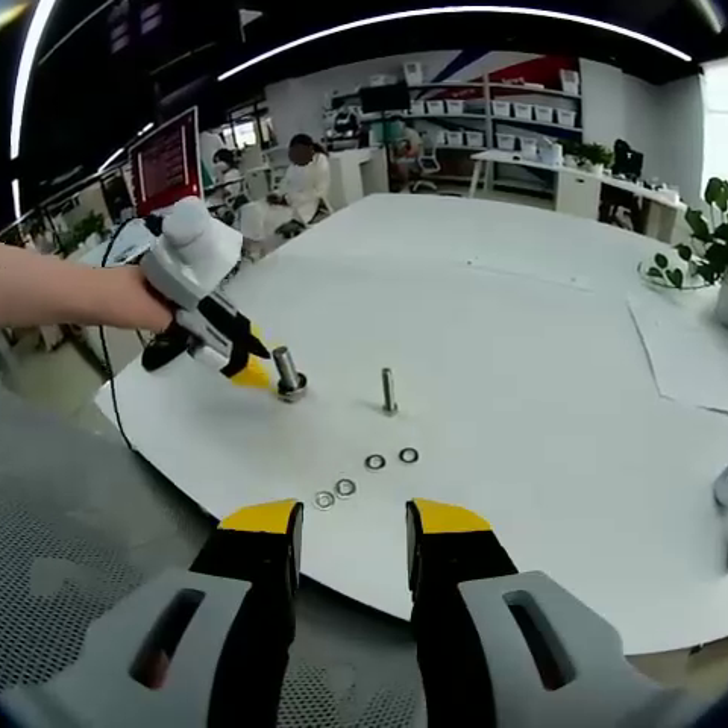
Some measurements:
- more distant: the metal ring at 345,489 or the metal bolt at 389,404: The metal bolt.
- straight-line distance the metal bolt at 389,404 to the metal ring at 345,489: 101mm.
